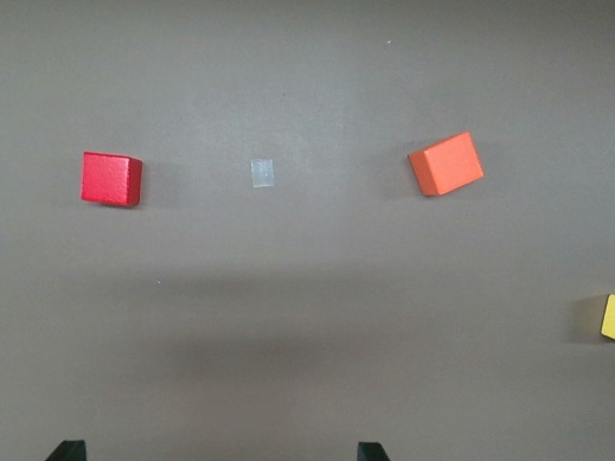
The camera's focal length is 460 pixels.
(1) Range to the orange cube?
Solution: 46.3 centimeters.
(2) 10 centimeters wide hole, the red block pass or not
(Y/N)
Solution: Y.
